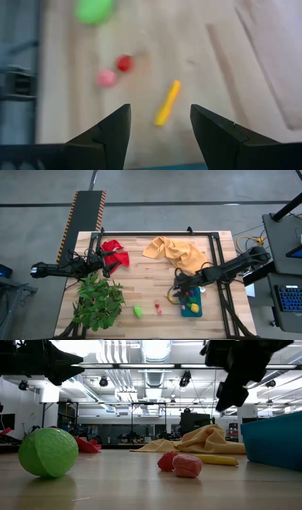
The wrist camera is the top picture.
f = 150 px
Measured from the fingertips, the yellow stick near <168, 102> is 3.7 inches away.
